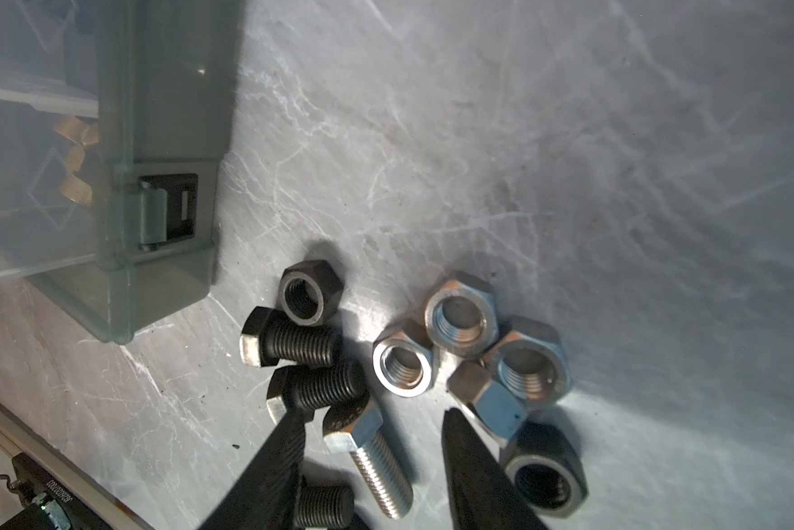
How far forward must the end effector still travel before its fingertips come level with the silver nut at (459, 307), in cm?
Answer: Estimated 2.8cm.
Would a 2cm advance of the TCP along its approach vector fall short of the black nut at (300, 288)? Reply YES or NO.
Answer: YES
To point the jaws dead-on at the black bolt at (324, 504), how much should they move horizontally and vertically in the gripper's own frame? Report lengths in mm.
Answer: The gripper should go 22mm left and 79mm down.
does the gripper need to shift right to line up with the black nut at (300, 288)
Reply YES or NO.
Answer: NO
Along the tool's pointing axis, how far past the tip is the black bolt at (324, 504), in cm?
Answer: The black bolt at (324, 504): 1.7cm.
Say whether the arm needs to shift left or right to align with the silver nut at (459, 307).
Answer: Right, as far as I can tell.
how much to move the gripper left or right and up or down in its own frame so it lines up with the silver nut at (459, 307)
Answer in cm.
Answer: Go 3.3cm right and 2.1cm up.
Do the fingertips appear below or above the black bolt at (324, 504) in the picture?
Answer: In the picture, the fingertips are above the black bolt at (324, 504).
